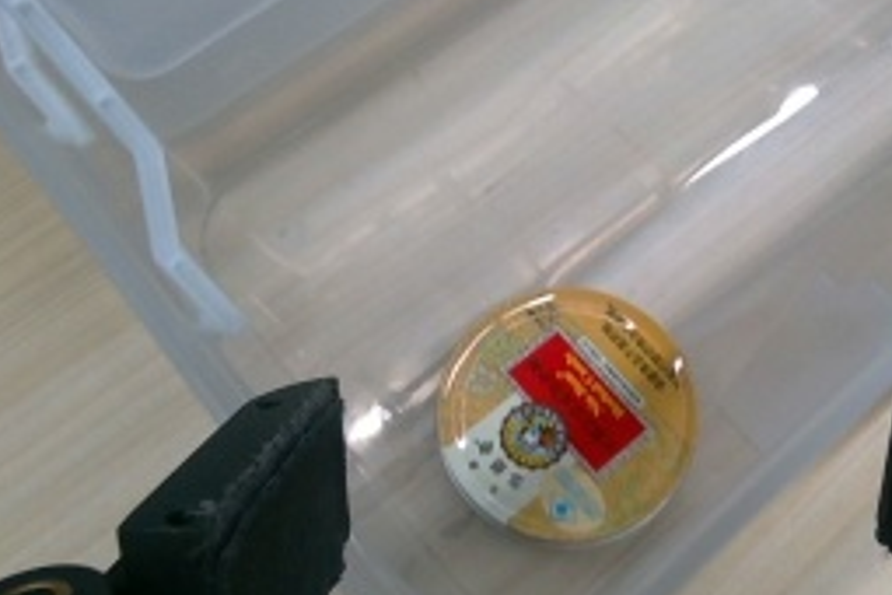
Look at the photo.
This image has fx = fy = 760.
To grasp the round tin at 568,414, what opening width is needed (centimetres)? 7.1 cm
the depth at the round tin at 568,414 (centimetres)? 20.9 cm
